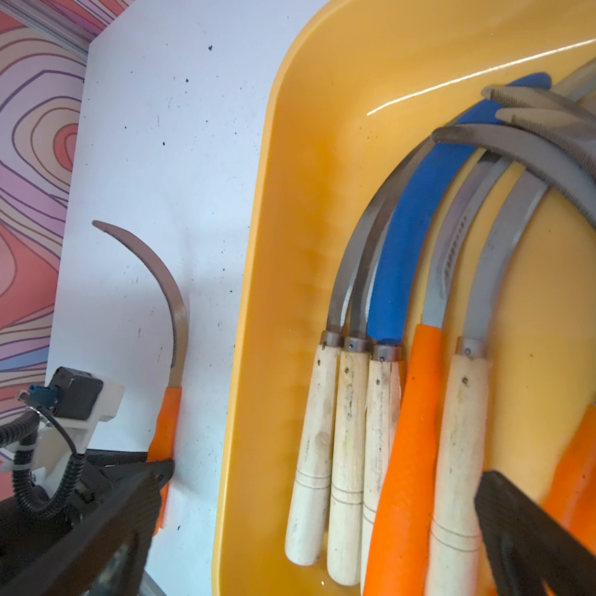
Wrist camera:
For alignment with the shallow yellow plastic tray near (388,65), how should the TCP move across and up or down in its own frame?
Right: 4.0 centimeters and up: 11.7 centimeters.
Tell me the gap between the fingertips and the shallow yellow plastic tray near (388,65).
22.4 centimeters.
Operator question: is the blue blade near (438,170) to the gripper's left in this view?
No.
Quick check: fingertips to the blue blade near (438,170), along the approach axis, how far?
15.3 centimeters.
